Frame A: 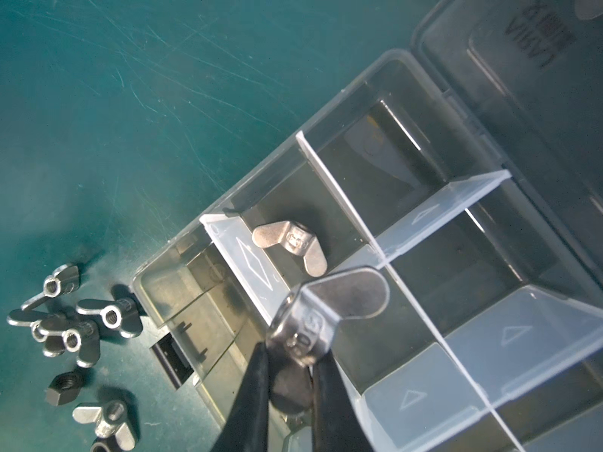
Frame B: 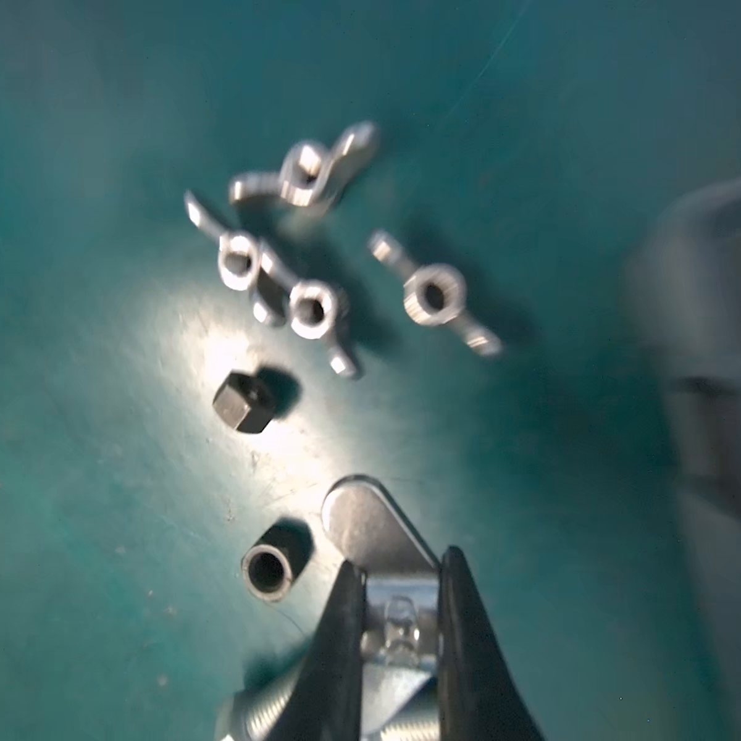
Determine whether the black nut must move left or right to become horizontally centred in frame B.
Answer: right
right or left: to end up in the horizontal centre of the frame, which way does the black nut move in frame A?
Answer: right
